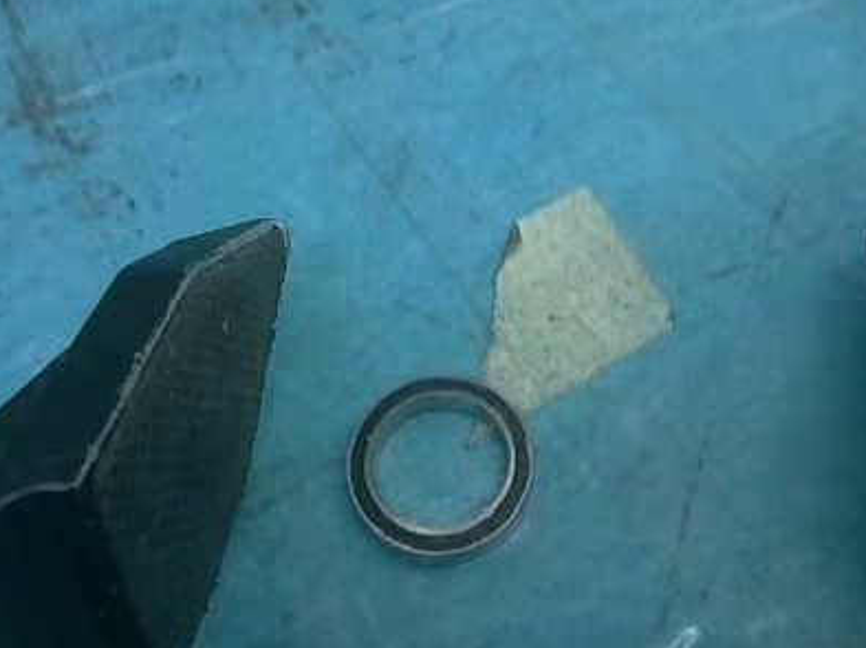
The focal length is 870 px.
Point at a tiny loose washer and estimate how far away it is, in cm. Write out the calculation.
Pixel: (439, 466)
Opposite edges: (349, 468), (532, 468)
Apparent span = 532 - 349 = 183 px
Actual span ≈ 2.0 cm
Depth = focal length · actual span / apparent span = 870 · 2.0 / 183 = 9.5 cm
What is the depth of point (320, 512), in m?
0.095
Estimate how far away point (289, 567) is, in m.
0.091
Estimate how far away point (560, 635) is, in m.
0.087
